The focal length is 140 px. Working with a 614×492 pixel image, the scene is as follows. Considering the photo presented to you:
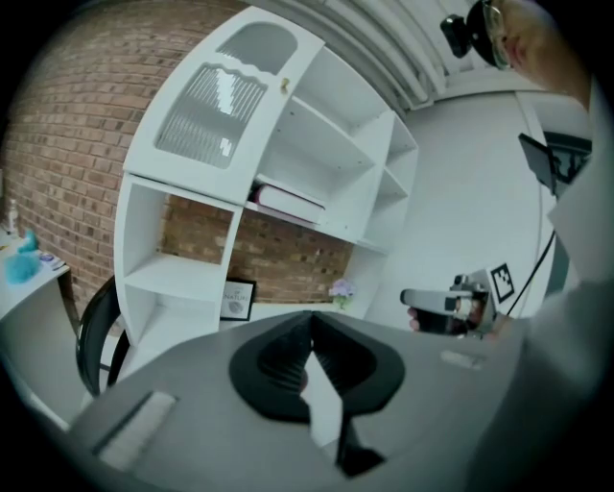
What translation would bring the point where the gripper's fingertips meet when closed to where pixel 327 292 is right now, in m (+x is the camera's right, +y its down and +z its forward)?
(0.121, 0.288, 0.837)

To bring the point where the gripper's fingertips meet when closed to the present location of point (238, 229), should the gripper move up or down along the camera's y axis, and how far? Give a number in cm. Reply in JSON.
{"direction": "up", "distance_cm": 11.0}

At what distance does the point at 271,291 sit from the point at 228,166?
637 mm

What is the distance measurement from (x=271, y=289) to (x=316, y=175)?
2.029 feet

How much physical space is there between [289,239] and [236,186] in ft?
1.499

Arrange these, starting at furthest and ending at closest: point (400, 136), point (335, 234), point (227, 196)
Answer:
point (400, 136) > point (335, 234) > point (227, 196)

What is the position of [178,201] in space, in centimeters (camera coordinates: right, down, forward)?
(-51.7, -16.3, 45.2)

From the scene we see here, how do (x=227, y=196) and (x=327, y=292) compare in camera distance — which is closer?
(x=227, y=196)

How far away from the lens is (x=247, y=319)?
60.1 cm

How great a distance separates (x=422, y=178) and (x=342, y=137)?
3.217 feet

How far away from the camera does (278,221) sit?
0.675 m

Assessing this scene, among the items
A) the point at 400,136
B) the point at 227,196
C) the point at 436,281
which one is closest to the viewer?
the point at 227,196

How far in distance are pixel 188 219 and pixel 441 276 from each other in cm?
140.6

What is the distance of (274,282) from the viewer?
73.8 centimetres

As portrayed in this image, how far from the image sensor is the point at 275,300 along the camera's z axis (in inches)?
30.13

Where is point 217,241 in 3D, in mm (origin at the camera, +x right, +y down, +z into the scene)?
(-396, -3, 568)

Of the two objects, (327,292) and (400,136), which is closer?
(400,136)

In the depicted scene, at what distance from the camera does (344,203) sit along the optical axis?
1.979ft

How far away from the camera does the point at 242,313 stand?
1.931ft

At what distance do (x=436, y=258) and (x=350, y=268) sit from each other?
23.80 inches

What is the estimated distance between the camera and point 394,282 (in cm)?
97.6

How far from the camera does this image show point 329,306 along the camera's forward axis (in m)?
0.894

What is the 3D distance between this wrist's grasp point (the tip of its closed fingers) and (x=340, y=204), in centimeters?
57.6

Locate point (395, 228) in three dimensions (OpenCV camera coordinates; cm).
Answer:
(44.9, -7.2, 68.0)

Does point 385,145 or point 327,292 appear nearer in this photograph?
point 385,145

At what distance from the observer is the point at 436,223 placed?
81.8 centimetres

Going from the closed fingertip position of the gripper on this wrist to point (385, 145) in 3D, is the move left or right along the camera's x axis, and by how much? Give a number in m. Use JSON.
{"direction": "right", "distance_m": 0.305}
